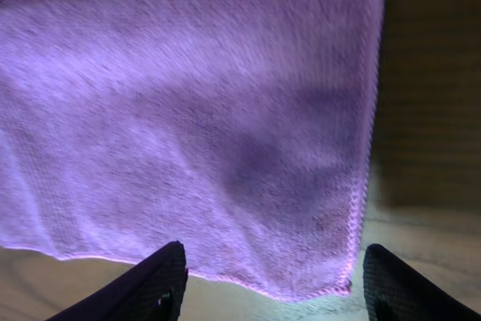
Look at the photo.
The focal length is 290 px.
Question: how much further does the gripper need to advance to be level with the cloth near column 183, row 107
A: 0.089 m
B: 0.048 m
Answer: B

Question: Is the cloth near column 183, row 107 leftward or rightward of the gripper?
A: left
B: right
Answer: A

Question: As viewed from the wrist camera, by how much is the cloth near column 183, row 107 above or below the gripper's line?
A: 0.040 m down
B: 0.040 m up
Answer: B

